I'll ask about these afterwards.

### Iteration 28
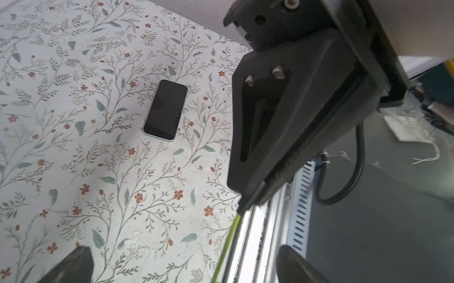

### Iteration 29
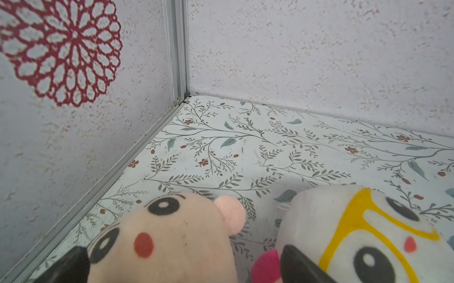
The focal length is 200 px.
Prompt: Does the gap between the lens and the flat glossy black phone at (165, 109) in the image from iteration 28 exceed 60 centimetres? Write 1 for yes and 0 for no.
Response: 0

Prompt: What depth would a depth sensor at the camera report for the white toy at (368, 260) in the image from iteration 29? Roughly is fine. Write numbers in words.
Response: thirteen centimetres

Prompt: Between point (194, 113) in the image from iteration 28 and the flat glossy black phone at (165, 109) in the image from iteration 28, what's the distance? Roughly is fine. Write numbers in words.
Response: six centimetres

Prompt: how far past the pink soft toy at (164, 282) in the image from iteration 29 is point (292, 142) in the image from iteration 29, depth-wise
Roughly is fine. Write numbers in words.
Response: twenty-four centimetres

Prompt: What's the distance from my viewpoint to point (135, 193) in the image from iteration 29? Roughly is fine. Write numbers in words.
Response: twenty-five centimetres

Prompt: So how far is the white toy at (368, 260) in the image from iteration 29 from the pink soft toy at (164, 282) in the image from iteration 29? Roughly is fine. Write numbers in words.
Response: eleven centimetres

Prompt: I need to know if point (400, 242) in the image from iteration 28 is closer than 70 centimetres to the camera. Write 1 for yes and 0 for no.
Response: 1

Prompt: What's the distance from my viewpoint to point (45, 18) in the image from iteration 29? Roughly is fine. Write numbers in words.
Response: nineteen centimetres

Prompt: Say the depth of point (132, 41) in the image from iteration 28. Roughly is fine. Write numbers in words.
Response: forty-nine centimetres

